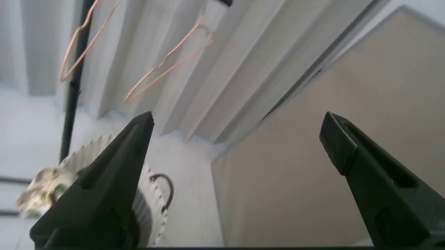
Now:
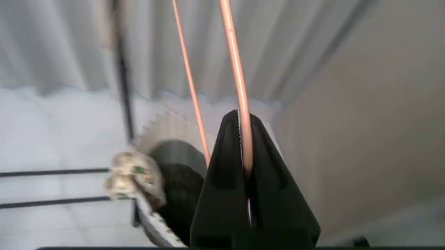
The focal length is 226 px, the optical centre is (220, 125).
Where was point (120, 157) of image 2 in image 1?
[47, 173]
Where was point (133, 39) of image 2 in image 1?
[95, 57]
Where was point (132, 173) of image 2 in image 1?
[53, 190]
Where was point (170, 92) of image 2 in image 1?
[121, 114]
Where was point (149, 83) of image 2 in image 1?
[101, 101]
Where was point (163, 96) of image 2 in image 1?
[113, 117]
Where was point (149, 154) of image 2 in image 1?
[77, 173]
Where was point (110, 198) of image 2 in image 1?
[19, 215]
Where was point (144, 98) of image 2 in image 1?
[90, 115]
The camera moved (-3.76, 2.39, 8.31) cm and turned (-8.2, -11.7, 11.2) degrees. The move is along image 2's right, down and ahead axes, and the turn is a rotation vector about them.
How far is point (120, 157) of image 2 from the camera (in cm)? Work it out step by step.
In image 1: (47, 173)
Lens distortion: small
Without the rotation = (47, 173) rotated by (8.2, 11.7, -11.2) degrees = (122, 160)
Parallax in y = 160 - 157 = 3 px, too small to triangulate
Depth by eye ≈ 62.6 cm
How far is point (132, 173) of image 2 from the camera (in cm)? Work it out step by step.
In image 1: (53, 190)
Lens distortion: small
Without the rotation = (53, 190) rotated by (8.2, 11.7, -11.2) degrees = (130, 174)
Parallax in x = 130 - 132 = -2 px, too small to triangulate
Depth by eye ≈ 61.6 cm
